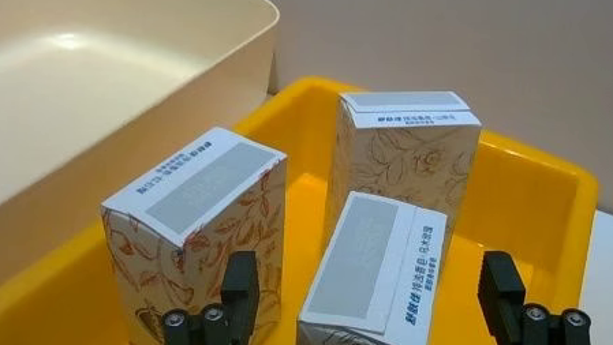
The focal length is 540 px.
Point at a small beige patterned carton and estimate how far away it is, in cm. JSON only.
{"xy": [209, 203], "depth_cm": 17.7}
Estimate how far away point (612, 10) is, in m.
0.32
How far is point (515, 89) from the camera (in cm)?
36.8
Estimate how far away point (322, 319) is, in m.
0.14
